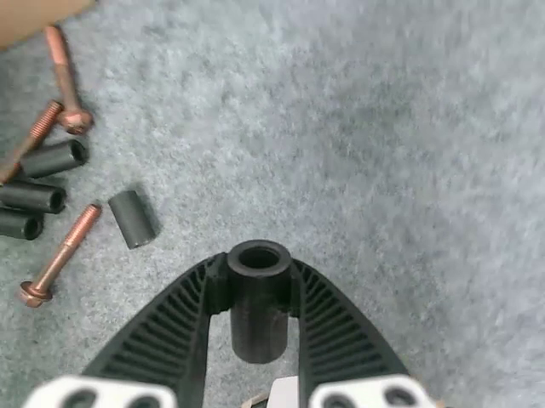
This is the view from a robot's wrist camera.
Prompt: Give the depth of the black sleeve located at 258,323 relative to the camera. Use m. Digits only.
Response: 0.124

Prompt: Work out how far the spot at 80,230 is from the camera's viewpoint. Use m. Digits only.
Response: 0.250

Prompt: Looking at this photo, what's the depth of the spot at 107,57 in m? Digits only.
Response: 0.259

Prompt: The spot at 477,199 — depth in m? Digits only.
Response: 0.231

Prompt: Distance of the spot at 37,55 from the lens in m? Digits only.
Response: 0.265

Prompt: How far does the camera sit from the spot at 511,255 in m? Digits only.
Response: 0.228

Prompt: how far away is the spot at 321,27 from the camera in this shot
Use m. Digits only.
Response: 0.244

